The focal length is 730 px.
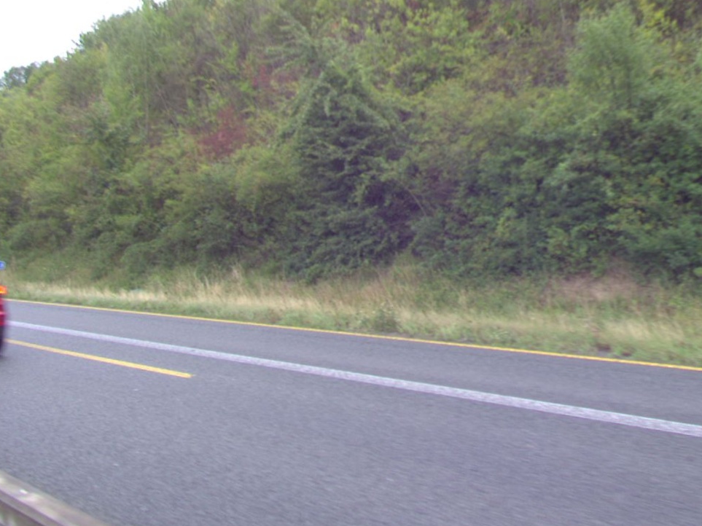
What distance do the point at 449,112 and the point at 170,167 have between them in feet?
39.1

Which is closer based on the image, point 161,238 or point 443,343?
point 443,343

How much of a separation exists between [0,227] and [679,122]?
31019 mm

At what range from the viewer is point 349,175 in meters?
17.3

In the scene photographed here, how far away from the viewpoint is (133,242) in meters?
25.2

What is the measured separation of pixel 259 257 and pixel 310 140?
4460mm

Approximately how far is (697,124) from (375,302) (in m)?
7.15

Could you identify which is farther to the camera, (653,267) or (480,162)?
(480,162)

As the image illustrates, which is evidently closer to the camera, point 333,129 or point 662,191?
point 662,191

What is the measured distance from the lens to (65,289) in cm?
845

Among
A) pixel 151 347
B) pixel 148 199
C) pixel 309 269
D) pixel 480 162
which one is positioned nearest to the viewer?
pixel 151 347

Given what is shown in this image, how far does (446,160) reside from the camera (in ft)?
52.1

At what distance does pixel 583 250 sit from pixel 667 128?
2.58 m

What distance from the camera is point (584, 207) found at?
1309cm

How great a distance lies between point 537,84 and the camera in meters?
17.1

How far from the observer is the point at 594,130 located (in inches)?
482

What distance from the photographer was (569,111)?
1305cm

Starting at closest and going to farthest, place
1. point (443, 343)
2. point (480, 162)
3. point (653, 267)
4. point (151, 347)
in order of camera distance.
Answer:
point (443, 343) < point (151, 347) < point (653, 267) < point (480, 162)

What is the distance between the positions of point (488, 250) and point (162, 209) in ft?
44.9

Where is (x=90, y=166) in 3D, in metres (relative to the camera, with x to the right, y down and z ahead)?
(-10.37, -3.82, 30.49)

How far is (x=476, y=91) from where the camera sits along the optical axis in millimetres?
17326

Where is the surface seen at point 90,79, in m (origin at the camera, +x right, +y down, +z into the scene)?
(-13.48, -9.33, 39.25)

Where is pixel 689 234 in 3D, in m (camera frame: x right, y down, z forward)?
(5.61, -0.46, 11.53)
